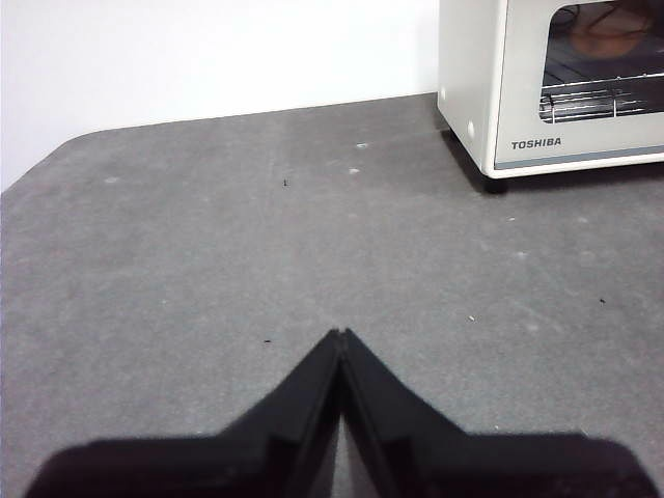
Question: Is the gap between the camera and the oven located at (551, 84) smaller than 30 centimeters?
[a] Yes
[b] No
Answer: [b]

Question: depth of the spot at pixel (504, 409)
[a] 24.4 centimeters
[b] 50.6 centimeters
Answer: [a]

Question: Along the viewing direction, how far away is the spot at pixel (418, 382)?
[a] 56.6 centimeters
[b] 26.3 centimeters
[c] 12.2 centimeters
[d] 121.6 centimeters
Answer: [b]

